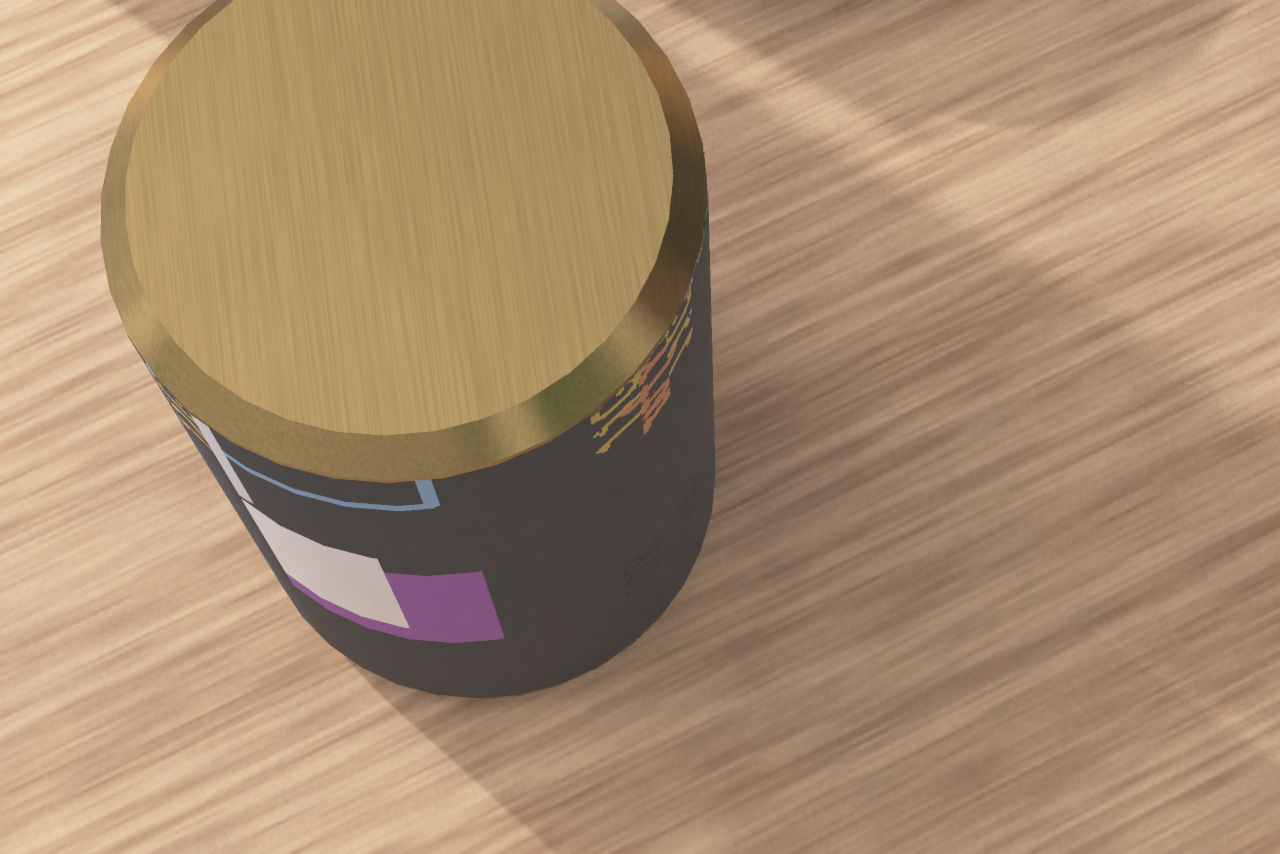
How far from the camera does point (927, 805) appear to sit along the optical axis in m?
0.36

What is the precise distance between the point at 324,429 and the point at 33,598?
0.13 metres

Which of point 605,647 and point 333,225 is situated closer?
point 333,225

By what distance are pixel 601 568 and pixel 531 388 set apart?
0.06m

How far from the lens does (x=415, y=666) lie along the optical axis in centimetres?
35.2

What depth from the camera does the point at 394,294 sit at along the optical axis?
275mm

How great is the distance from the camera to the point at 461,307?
0.901 ft

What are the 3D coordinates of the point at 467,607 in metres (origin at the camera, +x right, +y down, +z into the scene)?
(-0.024, 0.025, 0.320)

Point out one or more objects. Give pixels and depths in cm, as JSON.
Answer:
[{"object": "can", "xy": [432, 318], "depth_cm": 27.4}]

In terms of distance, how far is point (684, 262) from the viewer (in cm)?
27.9

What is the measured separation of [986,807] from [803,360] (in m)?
0.08

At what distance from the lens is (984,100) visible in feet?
1.33

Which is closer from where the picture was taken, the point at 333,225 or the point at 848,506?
the point at 333,225

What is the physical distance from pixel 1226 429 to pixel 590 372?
150mm

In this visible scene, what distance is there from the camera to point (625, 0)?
1.363 feet

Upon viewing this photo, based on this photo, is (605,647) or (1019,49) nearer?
(605,647)

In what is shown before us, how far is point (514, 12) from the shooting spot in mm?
289

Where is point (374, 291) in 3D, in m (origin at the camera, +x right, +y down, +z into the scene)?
(-0.031, -0.016, 0.276)
